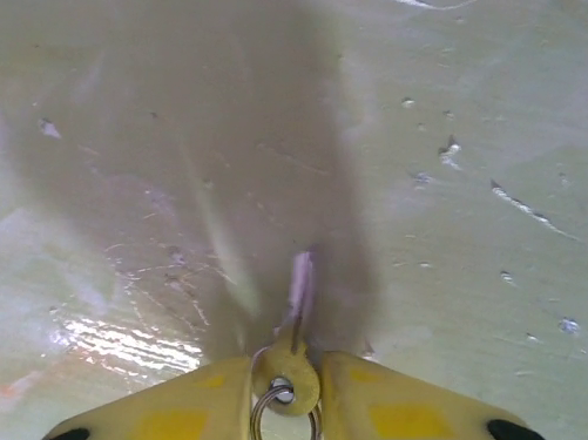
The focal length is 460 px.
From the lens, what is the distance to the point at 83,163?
0.329 feet

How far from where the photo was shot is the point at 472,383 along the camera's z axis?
0.093m

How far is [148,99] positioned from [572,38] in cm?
8.6

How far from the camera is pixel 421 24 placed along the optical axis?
0.296 ft

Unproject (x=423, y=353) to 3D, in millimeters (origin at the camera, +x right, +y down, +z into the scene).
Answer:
(26, 27, 94)

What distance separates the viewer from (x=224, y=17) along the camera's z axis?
0.095 meters

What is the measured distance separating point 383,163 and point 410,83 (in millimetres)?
17

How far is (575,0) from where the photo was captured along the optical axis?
8.7 centimetres

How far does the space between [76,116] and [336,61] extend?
0.193ft

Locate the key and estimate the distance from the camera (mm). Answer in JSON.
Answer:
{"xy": [292, 371], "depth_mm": 91}

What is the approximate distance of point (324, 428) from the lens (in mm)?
83

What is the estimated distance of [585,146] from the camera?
88mm

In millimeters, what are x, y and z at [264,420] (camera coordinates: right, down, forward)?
(-6, 43, 99)

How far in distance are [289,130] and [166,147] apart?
0.089 ft

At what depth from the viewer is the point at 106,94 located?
99 millimetres
